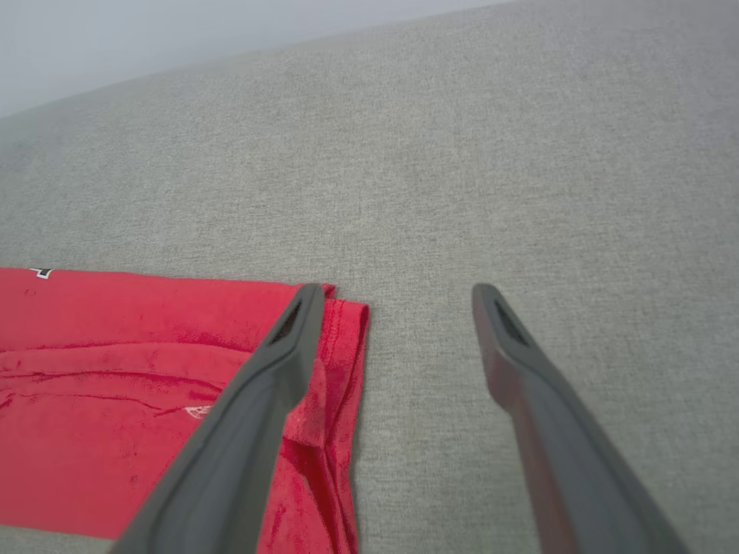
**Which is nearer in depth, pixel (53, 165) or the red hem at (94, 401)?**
The red hem at (94, 401).

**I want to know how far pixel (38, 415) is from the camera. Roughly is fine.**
23 centimetres.

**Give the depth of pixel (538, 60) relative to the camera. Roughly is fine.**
27 centimetres.

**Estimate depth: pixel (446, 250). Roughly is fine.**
21 centimetres.

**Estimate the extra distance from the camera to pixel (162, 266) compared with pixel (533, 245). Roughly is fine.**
5 centimetres.

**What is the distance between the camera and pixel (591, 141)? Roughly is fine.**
23 centimetres.

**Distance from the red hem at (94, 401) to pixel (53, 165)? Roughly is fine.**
26 centimetres.

